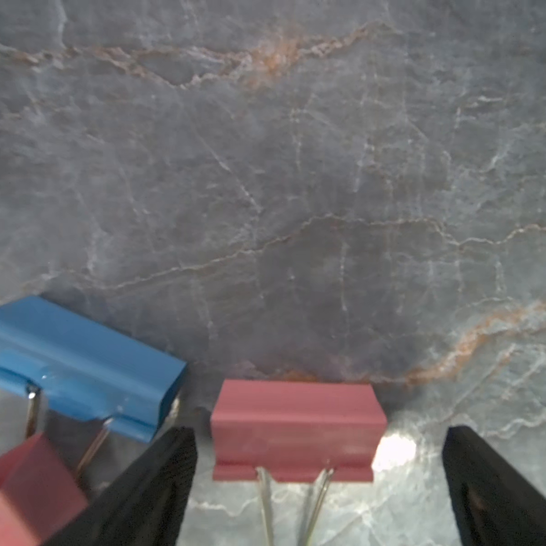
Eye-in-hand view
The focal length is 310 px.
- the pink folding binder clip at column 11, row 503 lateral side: Left
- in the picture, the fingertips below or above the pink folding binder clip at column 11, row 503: Above
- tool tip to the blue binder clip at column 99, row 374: 6.4 cm
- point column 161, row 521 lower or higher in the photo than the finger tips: Lower
